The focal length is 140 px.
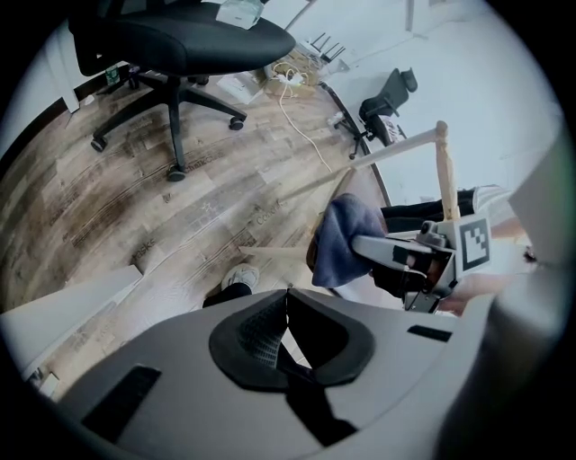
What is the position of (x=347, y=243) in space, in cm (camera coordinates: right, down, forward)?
(8.8, 2.3, 18.6)

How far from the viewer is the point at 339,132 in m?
1.314

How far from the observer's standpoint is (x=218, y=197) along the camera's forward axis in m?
0.515

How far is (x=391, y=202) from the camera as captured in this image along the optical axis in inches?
76.13

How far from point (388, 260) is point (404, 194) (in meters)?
2.397

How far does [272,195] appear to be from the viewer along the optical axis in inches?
26.45

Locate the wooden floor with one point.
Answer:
[136, 207]

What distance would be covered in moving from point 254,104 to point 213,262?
92.6cm

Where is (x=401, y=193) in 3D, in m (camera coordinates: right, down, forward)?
(1.806, -0.526, 1.736)

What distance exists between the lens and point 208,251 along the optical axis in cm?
47.1

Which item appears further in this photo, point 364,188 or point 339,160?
point 339,160

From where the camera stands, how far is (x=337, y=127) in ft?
4.150

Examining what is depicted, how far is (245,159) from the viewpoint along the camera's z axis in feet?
1.977

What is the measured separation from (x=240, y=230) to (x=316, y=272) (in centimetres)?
43.4

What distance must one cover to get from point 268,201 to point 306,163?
433 mm

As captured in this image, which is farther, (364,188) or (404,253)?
(364,188)

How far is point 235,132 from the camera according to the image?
582mm
